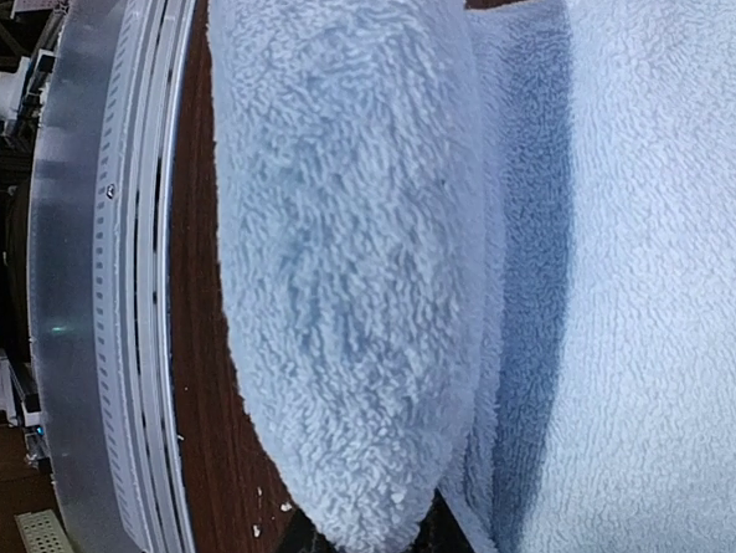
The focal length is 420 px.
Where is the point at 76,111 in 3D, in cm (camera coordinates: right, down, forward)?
(-30.1, -17.0, 33.9)

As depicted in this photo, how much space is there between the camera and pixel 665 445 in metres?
0.063

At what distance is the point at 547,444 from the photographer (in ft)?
0.262

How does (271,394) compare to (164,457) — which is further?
(164,457)

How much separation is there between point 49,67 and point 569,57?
0.752 m

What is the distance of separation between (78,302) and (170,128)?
209mm

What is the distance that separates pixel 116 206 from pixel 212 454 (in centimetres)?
17.0

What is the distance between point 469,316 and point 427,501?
3.5 centimetres

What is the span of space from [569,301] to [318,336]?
0.166 ft

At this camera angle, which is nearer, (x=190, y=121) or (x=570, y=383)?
(x=570, y=383)

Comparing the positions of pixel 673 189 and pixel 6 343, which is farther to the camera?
pixel 6 343

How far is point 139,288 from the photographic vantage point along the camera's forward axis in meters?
0.222

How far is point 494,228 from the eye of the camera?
0.088m

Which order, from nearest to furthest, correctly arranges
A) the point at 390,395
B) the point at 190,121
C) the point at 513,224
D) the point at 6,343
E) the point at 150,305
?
1. the point at 390,395
2. the point at 513,224
3. the point at 190,121
4. the point at 150,305
5. the point at 6,343

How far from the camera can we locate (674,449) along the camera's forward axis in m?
0.062

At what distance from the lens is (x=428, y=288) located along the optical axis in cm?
6.0

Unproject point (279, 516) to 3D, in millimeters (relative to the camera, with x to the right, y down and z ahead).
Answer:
(-36, 99, 153)

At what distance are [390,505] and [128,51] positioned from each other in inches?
13.08

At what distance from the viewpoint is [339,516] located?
2.46 inches

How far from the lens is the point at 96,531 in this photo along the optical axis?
1.196 feet

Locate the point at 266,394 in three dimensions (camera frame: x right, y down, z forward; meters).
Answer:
(-0.016, 0.019, 0.065)

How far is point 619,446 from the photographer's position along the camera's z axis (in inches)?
2.74

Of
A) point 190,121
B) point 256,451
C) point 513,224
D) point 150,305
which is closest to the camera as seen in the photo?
point 513,224
